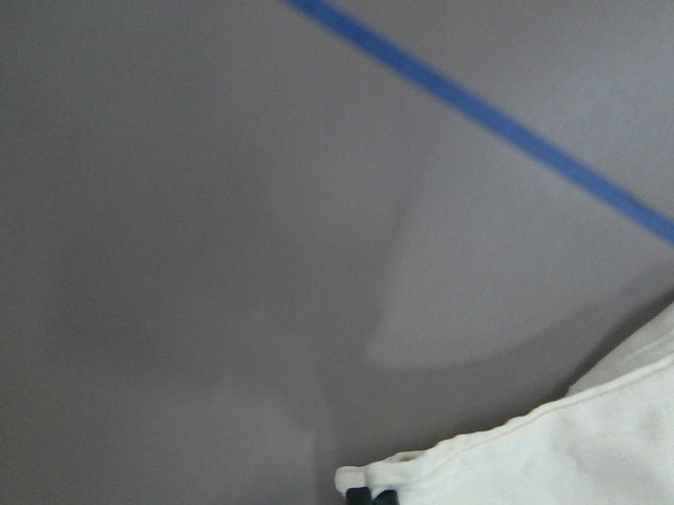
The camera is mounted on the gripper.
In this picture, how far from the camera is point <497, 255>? Around 0.211 metres.
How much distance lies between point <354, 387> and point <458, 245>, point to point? That's roughly 0.074 metres.
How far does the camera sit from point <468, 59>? 0.212 metres from the camera.
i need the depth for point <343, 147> The depth is 0.199 metres.
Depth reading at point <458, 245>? Maybe 0.207 metres.
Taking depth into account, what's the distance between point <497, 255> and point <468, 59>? I get 0.086 metres.
